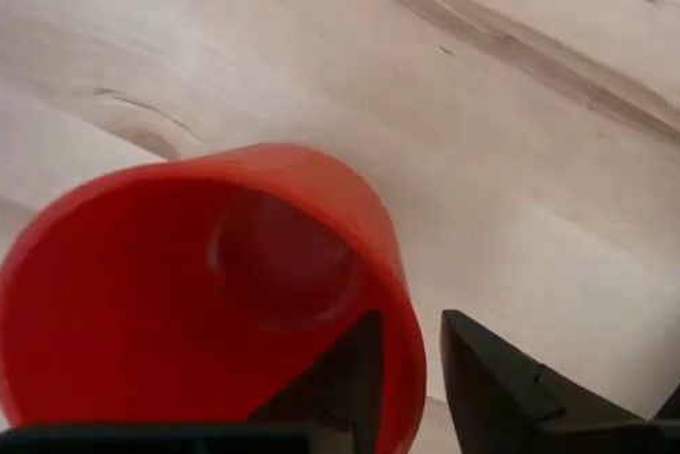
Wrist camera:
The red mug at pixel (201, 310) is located 0.08 m from the end effector's fingertips.
